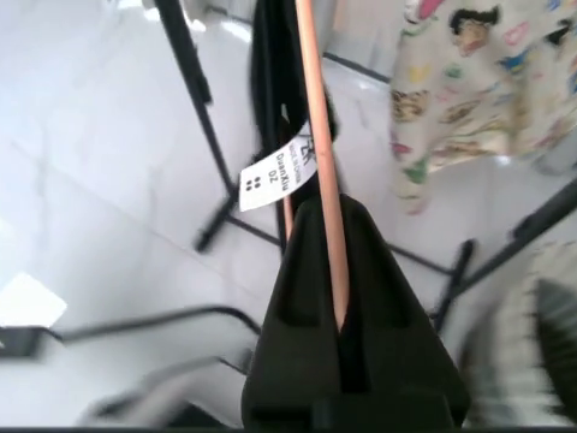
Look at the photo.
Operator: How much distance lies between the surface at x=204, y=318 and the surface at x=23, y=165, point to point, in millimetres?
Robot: 884 mm.
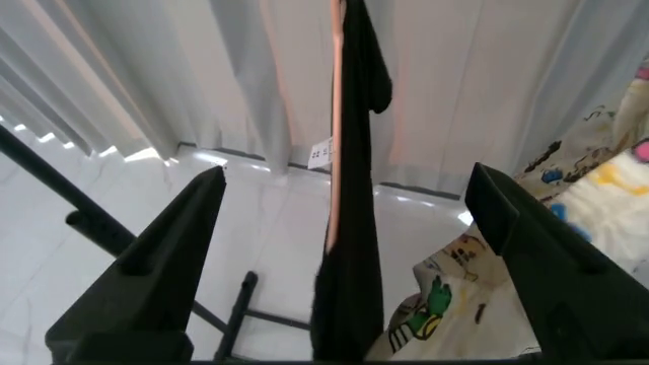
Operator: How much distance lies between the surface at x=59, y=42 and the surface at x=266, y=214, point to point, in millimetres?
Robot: 964 mm.
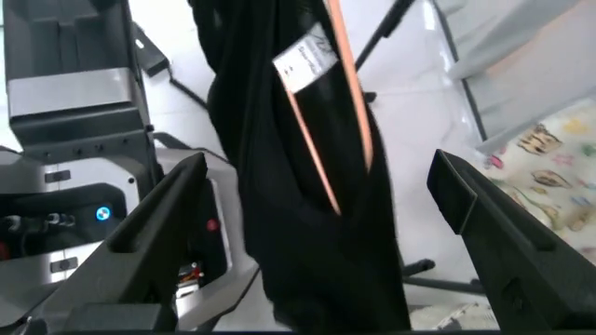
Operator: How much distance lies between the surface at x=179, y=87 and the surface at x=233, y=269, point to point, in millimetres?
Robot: 742 mm.
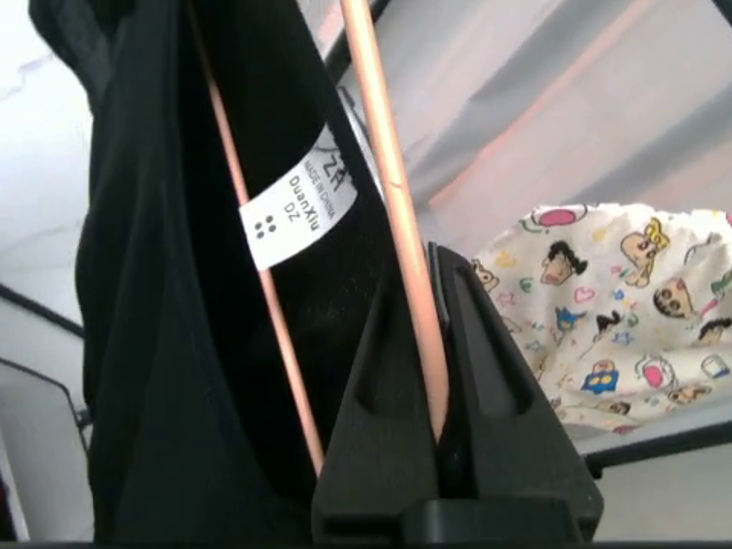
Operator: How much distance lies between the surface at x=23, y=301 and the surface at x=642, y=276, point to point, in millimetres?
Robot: 1144 mm.
